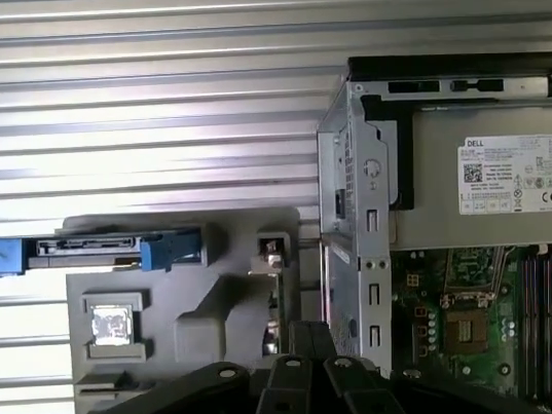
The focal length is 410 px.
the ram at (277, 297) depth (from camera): 12 inches.
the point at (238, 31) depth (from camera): 15 inches.
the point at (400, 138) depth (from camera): 8 inches.
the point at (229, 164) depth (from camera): 15 inches.
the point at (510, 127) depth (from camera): 9 inches.
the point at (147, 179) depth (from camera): 15 inches.
